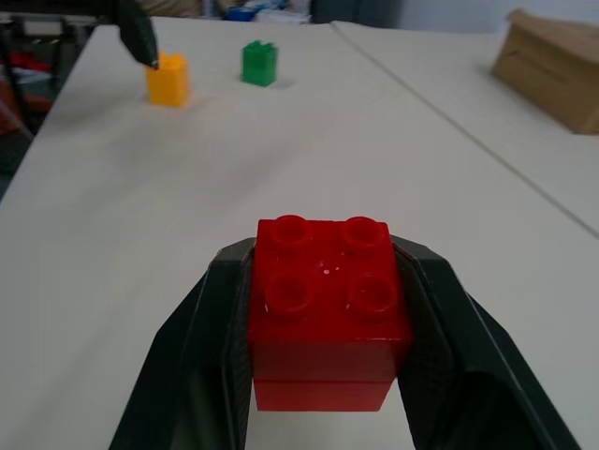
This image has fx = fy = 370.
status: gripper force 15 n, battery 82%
Question: Work out how far the spot at column 263, row 100 is from the camera's viewpoint.
Answer: 39.7 centimetres

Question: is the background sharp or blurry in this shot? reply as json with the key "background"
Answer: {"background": "blurry"}

Question: Let me know the depth of the spot at column 259, row 74.
Answer: 41.6 centimetres

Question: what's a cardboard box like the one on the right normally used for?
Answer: it's normally used for storing or shipping things.

Question: For the studded red cube near column 323, row 310 and the green cube near column 259, row 63, which is farther from the camera?
Answer: the green cube

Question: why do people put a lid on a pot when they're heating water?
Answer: a lid traps the heat so the water boils faster.

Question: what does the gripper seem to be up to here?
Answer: it seems to be picking up or moving a toy building block over a table.

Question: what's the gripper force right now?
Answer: the gripper force is 15 n.

Question: hey which is further back, the spot at column 343, row 353 or the yellow cube near column 168, row 79
Answer: the yellow cube near column 168, row 79

